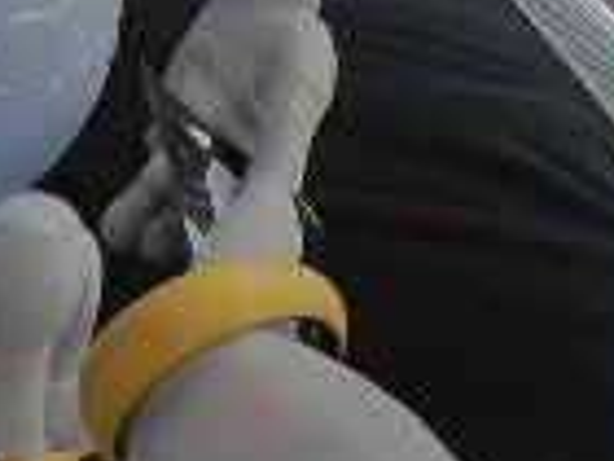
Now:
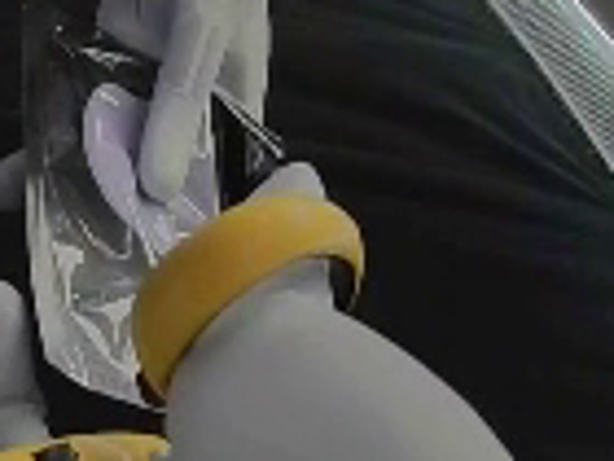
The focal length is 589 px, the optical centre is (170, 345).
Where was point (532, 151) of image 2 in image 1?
[599, 196]
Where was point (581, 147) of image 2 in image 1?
out of view
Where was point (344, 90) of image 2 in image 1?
[411, 141]
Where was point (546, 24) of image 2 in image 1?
[610, 67]
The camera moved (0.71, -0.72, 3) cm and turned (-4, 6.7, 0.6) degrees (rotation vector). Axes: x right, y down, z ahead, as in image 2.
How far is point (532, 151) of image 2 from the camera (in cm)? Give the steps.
Match in image 1: (599, 196)
Lens distortion: too large to triangulate
Depth by eye ≈ 134.9 cm
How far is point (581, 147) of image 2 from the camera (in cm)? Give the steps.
Match in image 1: out of view, so can't triangulate
Depth by eye ≈ 142.8 cm
